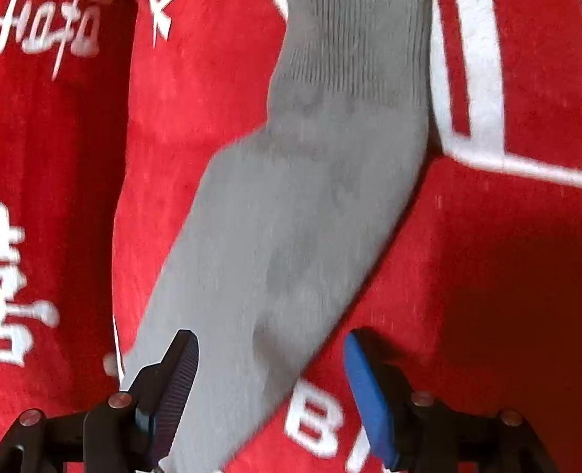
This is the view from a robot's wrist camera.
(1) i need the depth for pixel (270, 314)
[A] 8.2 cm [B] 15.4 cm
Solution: B
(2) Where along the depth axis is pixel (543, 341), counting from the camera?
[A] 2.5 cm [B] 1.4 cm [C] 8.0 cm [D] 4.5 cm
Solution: C
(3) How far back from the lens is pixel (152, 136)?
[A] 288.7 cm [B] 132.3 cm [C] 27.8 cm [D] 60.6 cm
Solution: C
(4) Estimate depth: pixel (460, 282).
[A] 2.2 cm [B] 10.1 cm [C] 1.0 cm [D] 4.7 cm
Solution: B
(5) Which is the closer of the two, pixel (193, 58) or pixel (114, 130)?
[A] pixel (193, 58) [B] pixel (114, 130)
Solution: A
